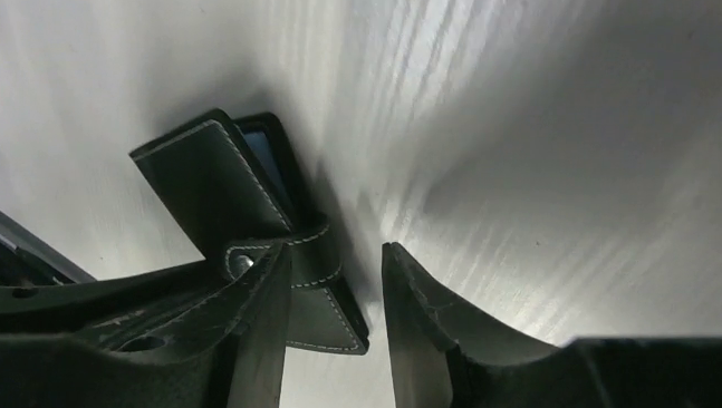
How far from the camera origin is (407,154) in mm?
145

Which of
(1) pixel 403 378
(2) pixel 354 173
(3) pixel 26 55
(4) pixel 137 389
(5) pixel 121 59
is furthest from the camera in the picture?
(3) pixel 26 55

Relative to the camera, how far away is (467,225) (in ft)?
0.485

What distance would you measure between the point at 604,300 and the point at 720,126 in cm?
5.6

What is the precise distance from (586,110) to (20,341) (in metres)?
0.115

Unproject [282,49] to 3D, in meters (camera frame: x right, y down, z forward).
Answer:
(-0.024, -0.048, 0.147)

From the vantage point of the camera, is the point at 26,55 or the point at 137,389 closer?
the point at 137,389

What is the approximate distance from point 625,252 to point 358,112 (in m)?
0.082

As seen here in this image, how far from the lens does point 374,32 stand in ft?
0.423

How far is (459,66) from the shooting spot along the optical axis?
12.3 cm

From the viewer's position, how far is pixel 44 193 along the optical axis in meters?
0.300

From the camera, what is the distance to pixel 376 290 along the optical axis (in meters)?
0.185

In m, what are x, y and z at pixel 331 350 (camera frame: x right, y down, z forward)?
(-0.012, 0.057, 0.189)

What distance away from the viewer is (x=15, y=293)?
0.185 metres

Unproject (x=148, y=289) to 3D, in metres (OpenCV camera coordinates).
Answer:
(-0.091, 0.037, 0.204)

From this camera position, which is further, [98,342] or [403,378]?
[98,342]

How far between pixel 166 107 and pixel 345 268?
0.096m

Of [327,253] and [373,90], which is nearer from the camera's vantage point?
[373,90]

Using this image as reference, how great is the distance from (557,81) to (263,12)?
8.6 centimetres

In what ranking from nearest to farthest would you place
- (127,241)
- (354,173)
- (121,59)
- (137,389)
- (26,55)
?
(137,389) → (354,173) → (121,59) → (26,55) → (127,241)

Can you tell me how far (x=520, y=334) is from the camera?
0.259 ft

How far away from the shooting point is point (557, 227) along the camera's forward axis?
13.3 centimetres
